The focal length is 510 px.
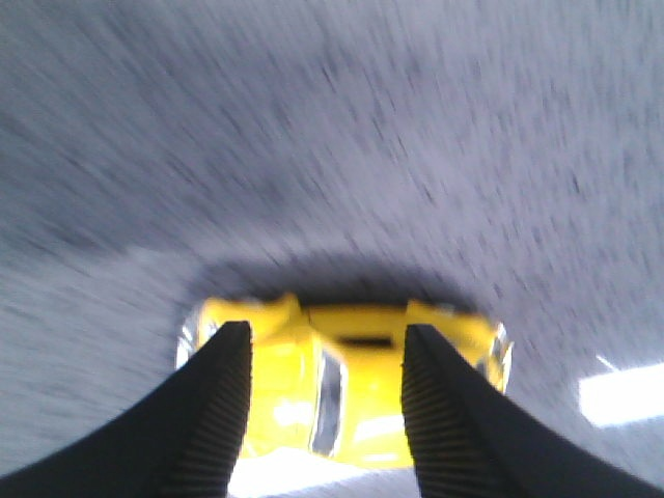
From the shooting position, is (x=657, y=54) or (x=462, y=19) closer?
(x=462, y=19)

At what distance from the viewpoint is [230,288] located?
17.5 cm

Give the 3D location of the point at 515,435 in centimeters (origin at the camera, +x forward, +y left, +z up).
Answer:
(7.0, -2.5, -2.7)

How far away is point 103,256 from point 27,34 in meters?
0.068

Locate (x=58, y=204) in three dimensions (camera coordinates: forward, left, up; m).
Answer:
(0.157, 0.083, 0.010)

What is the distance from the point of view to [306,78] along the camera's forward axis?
17.3 cm

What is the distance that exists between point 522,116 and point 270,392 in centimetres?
14.8

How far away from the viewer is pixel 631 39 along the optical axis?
207 millimetres

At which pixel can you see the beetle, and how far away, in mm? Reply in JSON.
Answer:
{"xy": [353, 385], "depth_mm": 163}

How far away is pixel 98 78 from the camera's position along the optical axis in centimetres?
15.6

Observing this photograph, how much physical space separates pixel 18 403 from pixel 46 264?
0.148ft

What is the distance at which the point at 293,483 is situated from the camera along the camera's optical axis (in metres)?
0.192

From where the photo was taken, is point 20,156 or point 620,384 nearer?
point 20,156

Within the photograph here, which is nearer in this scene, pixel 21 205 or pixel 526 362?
pixel 21 205

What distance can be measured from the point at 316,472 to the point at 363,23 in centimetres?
16.4

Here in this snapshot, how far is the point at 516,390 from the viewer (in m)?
0.212

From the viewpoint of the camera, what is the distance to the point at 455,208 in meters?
0.194

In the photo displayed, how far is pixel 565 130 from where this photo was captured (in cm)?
20.4
